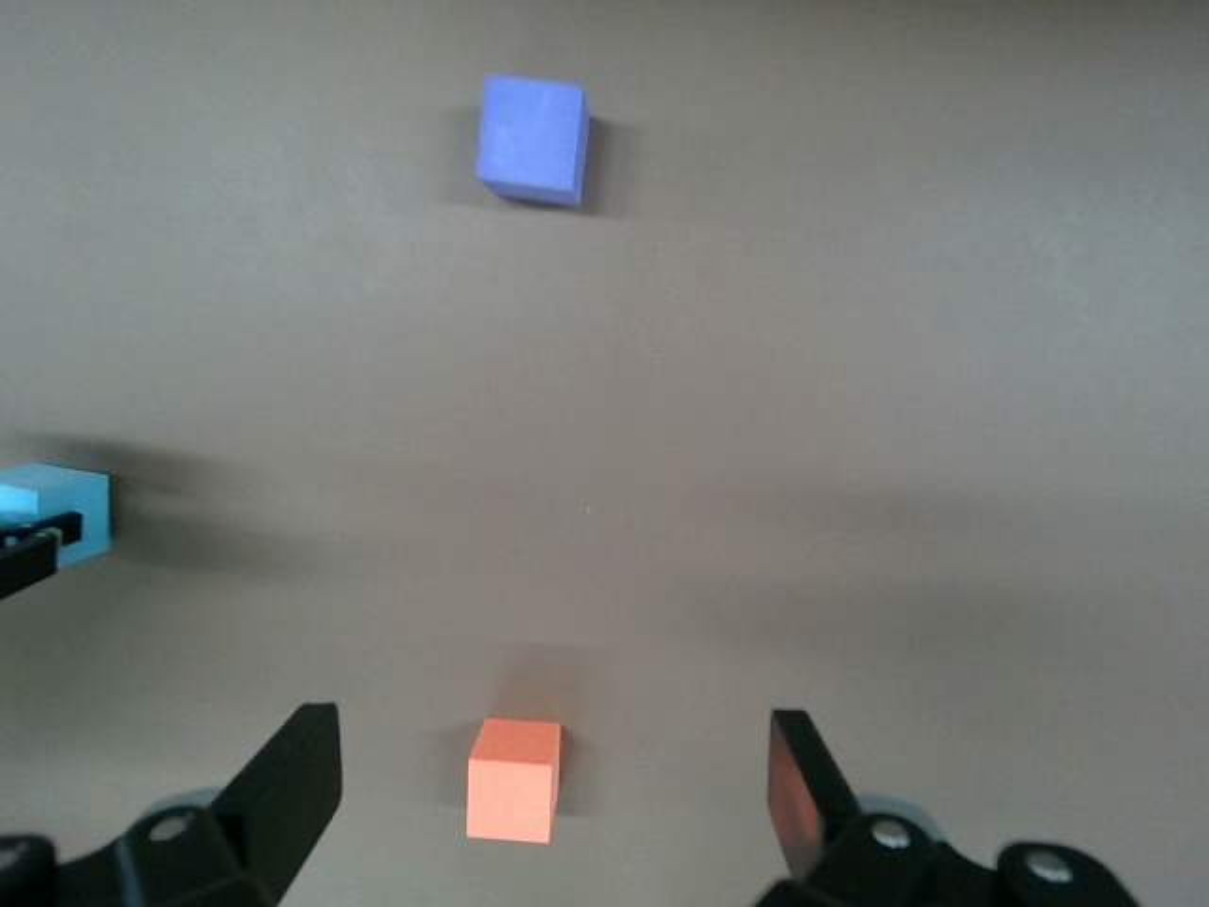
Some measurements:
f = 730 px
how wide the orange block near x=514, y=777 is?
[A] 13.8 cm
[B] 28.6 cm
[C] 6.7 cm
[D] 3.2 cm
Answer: [C] 6.7 cm
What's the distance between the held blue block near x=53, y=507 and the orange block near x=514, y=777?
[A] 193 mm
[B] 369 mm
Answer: [B] 369 mm
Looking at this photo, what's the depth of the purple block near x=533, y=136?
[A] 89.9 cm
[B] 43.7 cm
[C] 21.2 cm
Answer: [B] 43.7 cm
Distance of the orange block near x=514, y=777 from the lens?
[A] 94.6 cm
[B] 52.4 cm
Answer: [B] 52.4 cm
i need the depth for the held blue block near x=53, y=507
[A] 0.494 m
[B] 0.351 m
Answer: [A] 0.494 m
